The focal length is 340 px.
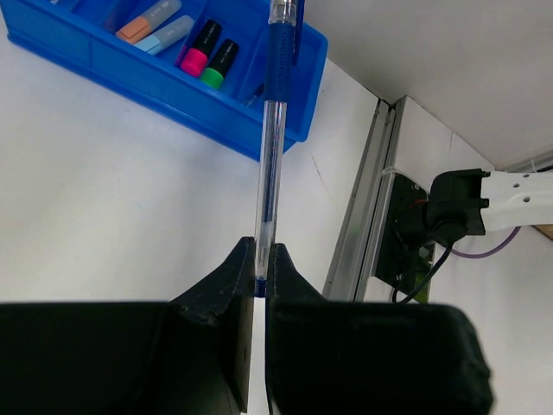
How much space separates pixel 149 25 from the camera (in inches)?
17.01

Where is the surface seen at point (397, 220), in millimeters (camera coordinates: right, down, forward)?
(191, 15, 536)

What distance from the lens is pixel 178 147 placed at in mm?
422

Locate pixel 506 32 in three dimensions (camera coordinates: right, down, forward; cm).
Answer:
(36.5, -28.2, 53.2)

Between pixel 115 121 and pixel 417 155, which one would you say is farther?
pixel 417 155

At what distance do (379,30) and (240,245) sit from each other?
23.74 inches

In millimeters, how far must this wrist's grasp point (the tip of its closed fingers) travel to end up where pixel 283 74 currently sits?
73

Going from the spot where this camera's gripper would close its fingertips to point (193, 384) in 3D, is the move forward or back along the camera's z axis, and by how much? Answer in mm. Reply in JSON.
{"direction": "back", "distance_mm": 98}

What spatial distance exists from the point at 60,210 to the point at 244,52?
13.27 inches

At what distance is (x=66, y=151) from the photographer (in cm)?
35.9

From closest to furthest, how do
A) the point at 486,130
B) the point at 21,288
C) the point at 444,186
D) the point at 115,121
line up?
the point at 21,288, the point at 115,121, the point at 444,186, the point at 486,130

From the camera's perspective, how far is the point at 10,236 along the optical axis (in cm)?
31.4

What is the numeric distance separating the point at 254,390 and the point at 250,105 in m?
0.37

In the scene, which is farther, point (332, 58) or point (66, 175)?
point (332, 58)

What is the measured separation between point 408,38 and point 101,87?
0.50 m

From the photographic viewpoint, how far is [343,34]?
2.050ft

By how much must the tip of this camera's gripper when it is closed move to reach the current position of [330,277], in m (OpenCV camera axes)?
(0.080, 0.076, 0.319)

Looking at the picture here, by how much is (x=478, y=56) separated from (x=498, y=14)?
0.231ft

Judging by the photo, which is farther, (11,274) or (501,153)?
(501,153)

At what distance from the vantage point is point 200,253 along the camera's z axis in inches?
15.49

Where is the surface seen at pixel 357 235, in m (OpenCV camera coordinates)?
(0.123, 0.038, 0.516)

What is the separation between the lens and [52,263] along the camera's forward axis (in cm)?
32.3

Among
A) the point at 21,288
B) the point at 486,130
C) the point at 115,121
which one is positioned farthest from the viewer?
the point at 486,130

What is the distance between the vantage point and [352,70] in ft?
2.22

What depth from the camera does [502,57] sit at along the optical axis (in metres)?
0.56

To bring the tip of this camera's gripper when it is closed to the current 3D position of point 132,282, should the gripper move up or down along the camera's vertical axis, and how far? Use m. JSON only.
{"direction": "down", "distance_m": 0.058}

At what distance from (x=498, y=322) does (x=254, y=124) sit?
0.56 metres
